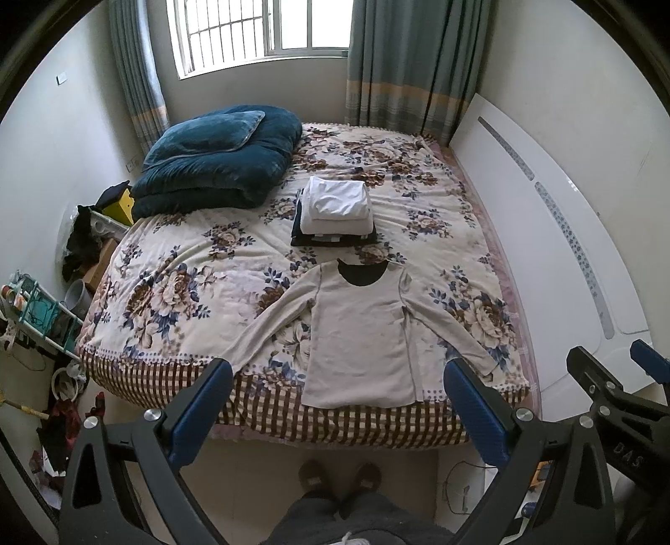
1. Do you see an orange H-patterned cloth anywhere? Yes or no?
no
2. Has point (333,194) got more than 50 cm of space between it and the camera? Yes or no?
yes
